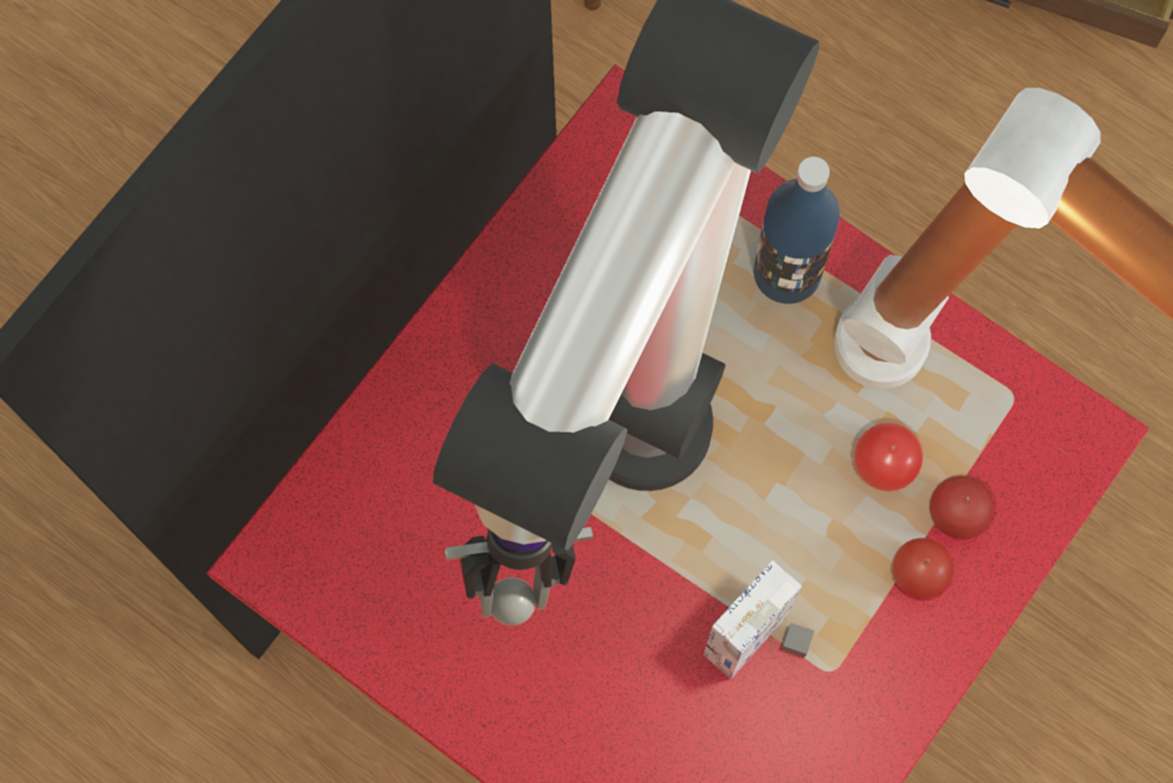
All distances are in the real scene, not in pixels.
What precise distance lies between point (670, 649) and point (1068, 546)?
46.23 inches

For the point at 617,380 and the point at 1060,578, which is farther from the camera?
the point at 1060,578

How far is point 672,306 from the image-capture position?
6.325 feet

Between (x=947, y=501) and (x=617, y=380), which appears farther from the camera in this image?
(x=947, y=501)

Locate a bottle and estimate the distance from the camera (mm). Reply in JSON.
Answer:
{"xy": [796, 235], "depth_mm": 2210}

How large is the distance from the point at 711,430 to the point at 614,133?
1.220 feet

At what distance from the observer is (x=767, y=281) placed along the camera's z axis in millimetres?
2359

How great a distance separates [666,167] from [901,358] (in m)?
0.697

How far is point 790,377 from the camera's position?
2379mm

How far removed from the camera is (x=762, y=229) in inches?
89.64

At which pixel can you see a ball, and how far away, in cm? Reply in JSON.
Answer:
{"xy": [512, 601], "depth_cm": 192.2}

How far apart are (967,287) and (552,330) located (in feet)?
6.047

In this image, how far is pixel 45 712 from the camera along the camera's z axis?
3220 mm

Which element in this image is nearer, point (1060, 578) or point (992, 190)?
point (992, 190)

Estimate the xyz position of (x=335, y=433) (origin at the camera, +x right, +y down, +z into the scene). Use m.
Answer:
(-0.273, 0.045, 2.365)

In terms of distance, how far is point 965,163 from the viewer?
11.325ft

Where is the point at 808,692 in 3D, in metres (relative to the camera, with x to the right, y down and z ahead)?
(0.234, 0.317, 2.286)

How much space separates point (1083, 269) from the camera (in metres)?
3.403

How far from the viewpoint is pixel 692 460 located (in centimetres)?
231.8
